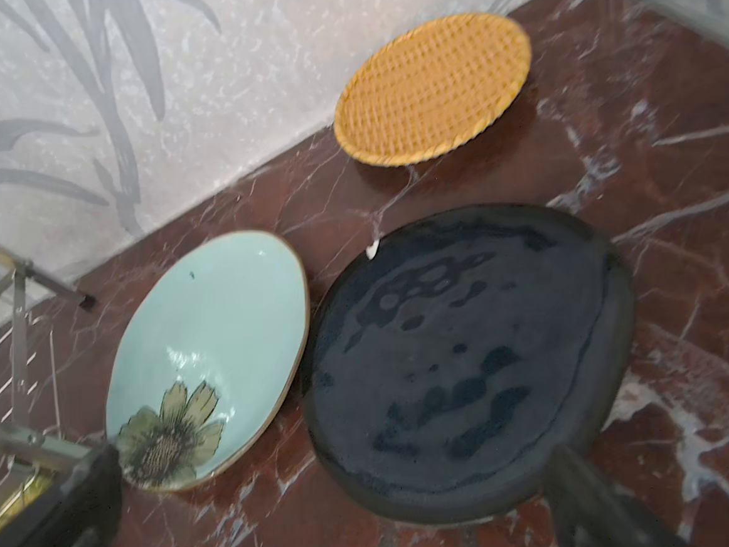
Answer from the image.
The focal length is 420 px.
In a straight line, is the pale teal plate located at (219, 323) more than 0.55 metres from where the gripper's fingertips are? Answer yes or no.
no
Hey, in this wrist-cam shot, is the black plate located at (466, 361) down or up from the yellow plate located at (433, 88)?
down
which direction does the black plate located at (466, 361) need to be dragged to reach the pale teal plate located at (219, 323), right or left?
left
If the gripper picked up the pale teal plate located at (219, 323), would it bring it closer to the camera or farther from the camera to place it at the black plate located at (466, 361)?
closer
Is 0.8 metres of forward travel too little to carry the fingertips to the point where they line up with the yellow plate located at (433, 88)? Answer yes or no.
no
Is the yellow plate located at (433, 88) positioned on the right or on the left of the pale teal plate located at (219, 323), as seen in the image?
right
